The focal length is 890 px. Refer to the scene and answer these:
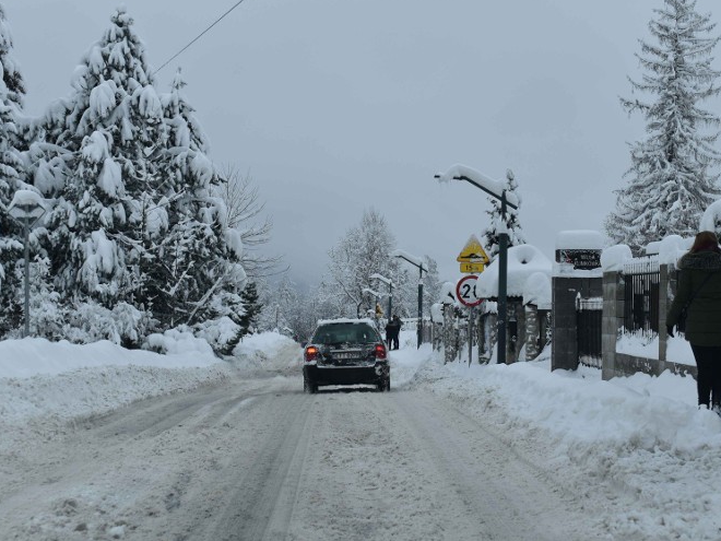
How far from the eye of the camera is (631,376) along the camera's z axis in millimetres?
13998

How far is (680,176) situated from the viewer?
3895cm

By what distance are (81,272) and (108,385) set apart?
12.6 meters

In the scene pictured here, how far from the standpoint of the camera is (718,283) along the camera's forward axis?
8.83m

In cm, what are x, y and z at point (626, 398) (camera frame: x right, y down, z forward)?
(264, 127, 874)

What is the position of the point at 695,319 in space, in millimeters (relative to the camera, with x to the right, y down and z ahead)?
(3323, 488, 8717)

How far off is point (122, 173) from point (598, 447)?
961 inches

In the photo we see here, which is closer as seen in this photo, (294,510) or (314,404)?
(294,510)

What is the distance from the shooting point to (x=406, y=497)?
262 inches

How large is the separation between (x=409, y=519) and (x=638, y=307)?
9410 mm

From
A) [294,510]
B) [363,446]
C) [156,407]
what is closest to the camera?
[294,510]

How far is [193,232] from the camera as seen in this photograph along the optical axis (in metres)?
32.7

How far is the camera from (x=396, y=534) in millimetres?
5520

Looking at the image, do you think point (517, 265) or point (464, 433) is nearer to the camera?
point (464, 433)

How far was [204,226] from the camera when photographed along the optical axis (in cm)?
3286

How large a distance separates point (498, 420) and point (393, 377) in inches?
625

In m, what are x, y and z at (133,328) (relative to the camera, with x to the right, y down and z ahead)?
(-7.21, 1.84, 28.60)

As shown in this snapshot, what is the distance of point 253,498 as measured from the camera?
21.9 ft

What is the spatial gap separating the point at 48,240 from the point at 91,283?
2836 mm

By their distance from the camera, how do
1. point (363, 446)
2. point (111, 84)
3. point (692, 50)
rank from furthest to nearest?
point (692, 50)
point (111, 84)
point (363, 446)

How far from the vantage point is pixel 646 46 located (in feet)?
136

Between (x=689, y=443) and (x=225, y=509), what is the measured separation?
3.77 meters

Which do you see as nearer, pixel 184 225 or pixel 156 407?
pixel 156 407
